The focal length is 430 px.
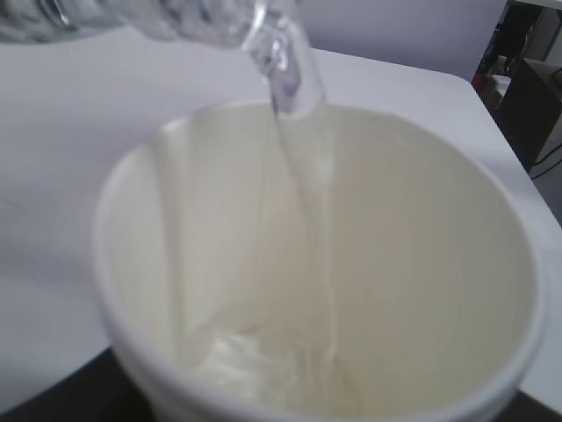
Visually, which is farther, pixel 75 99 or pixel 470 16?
pixel 470 16

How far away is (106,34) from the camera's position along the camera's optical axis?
0.529 metres

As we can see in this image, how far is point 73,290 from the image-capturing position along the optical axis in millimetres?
223

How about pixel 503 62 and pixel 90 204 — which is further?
pixel 503 62

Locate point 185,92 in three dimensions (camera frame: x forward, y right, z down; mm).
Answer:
(433, -97, -103)

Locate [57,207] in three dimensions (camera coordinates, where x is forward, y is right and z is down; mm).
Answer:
(271, -140, 7)

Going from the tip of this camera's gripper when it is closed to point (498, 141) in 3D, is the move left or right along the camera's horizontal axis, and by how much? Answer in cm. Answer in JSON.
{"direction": "right", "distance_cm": 22.2}

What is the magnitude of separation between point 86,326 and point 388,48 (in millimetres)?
577

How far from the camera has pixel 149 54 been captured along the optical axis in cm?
49.8

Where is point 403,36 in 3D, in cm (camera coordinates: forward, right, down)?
(63.4, 17.7, -23.2)

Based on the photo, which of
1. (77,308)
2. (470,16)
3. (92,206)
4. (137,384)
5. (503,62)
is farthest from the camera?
(503,62)

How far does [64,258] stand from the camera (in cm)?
23.9

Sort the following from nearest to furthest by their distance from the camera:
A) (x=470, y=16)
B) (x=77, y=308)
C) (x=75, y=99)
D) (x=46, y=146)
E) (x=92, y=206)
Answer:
(x=77, y=308)
(x=92, y=206)
(x=46, y=146)
(x=75, y=99)
(x=470, y=16)

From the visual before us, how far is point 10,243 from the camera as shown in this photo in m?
0.241

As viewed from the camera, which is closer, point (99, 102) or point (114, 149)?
point (114, 149)

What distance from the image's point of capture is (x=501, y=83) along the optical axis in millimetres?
1790

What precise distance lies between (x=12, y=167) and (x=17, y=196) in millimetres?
34

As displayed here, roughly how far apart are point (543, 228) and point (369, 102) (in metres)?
0.223

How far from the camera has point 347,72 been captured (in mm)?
553

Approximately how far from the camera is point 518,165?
1.353ft

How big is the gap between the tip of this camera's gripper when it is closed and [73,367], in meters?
0.125

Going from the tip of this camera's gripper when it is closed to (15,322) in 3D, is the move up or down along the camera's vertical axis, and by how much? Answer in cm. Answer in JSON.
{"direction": "down", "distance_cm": 2.7}

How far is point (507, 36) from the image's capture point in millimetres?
1976

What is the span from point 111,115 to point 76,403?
0.342m

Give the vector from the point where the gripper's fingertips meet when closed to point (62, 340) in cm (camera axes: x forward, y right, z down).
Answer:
(8.0, -10.3, 3.5)

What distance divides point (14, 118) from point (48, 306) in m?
0.203
